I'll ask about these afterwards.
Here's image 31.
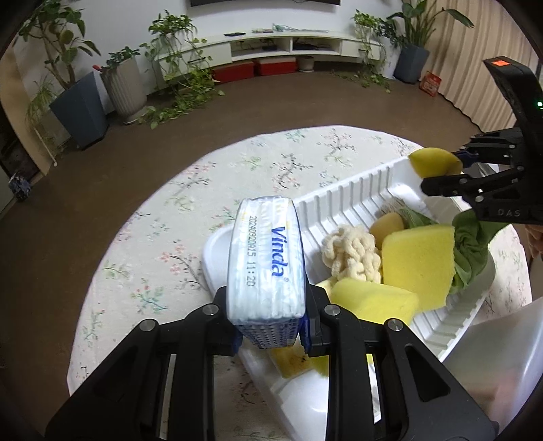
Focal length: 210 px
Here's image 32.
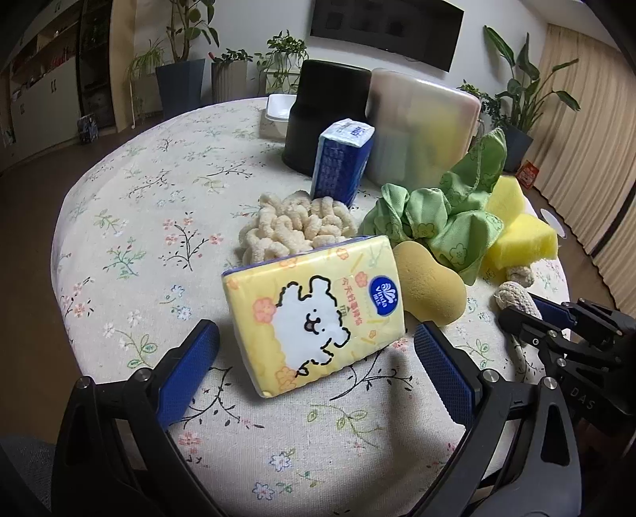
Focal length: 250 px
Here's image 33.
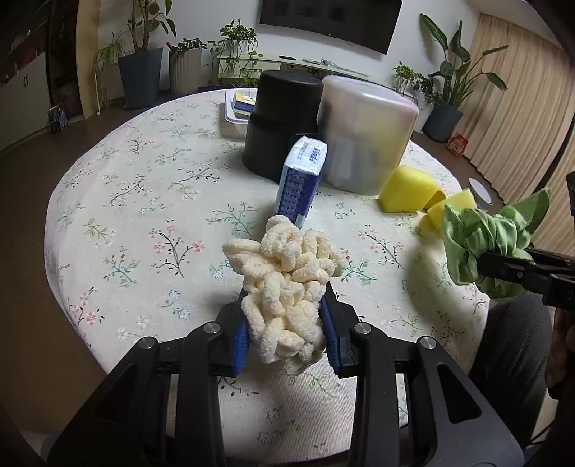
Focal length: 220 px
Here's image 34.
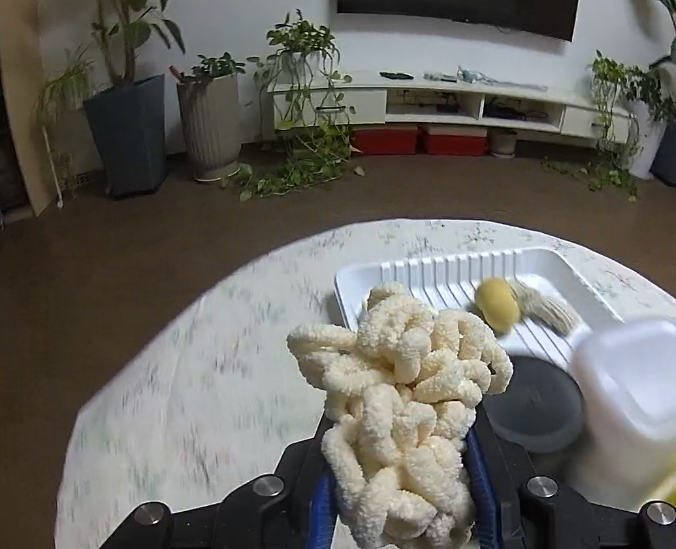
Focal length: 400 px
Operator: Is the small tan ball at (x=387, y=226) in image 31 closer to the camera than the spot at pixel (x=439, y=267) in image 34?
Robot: yes
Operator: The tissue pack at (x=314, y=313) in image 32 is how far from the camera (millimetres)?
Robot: approximately 93 millimeters
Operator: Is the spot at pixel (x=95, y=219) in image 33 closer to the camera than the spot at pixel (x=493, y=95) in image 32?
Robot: yes
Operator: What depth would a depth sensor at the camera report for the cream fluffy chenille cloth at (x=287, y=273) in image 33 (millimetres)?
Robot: approximately 102 millimeters
